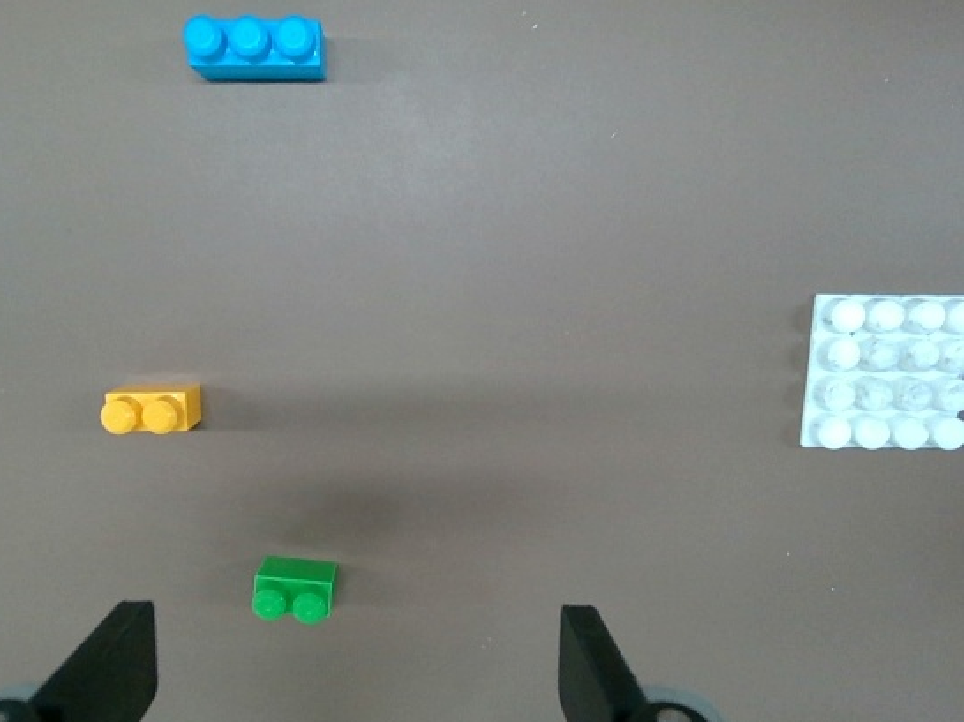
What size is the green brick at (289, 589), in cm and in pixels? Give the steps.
True size ≈ 6.3 cm
Edge pixels: (254, 585), (333, 594)
Size in the image = √((333 − 254)² + (594 − 585)²) = 80 px
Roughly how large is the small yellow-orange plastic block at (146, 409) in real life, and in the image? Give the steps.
True size ≈ 7.3 cm
Edge pixels: (101, 409), (200, 409)
Size in the image = 200 − 101 = 99 px
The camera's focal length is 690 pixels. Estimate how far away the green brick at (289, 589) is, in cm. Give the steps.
Depth = focal length × true size / size in the image = 690 × 6.3 / 80 = 54.3 cm
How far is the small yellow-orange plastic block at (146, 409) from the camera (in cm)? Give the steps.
Depth = focal length × true size / size in the image = 690 × 7.3 / 99 = 50.9 cm
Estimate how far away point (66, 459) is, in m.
0.569
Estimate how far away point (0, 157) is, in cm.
53.1
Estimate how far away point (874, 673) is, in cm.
60.2
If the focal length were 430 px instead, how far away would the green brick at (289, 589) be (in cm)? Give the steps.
Depth = focal length × true size / size in the image = 430 × 6.3 / 80 = 33.9 cm
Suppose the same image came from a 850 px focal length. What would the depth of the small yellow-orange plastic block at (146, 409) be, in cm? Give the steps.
Depth = focal length × true size / size in the image = 850 × 7.3 / 99 = 62.7 cm
